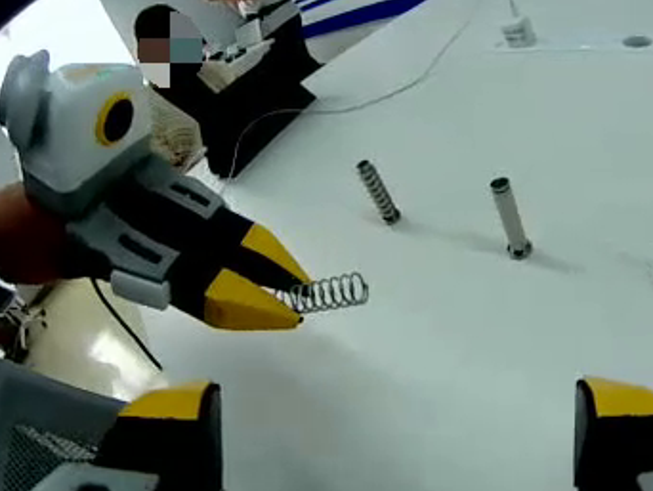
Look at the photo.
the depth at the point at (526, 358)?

About 18.8 cm.

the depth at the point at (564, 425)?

About 15.2 cm.

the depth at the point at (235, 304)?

About 18.8 cm.

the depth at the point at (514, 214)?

About 21.7 cm.

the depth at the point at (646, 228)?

About 19.1 cm.

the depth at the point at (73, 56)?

About 324.9 cm.

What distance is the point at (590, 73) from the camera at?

About 33.4 cm.

